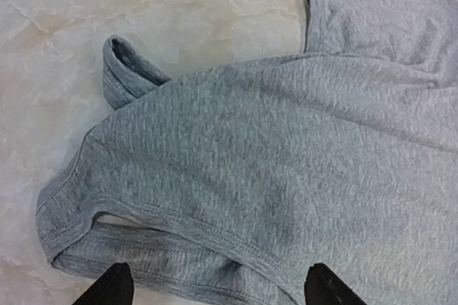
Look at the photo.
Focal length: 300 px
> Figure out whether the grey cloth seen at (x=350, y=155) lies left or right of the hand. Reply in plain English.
For alignment with the grey cloth seen at (x=350, y=155), the direction of travel is right.
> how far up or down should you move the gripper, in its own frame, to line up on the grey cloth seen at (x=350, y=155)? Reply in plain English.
For the arm to point straight at the grey cloth seen at (x=350, y=155), its up/down shift in the gripper frame is 2.6 cm down.
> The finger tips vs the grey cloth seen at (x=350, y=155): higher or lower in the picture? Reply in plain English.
In the picture, the finger tips appear lower than the grey cloth seen at (x=350, y=155).
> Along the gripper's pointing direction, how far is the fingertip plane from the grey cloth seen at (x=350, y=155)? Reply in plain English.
The axial distance from the jaws to the grey cloth seen at (x=350, y=155) is 12.6 cm.
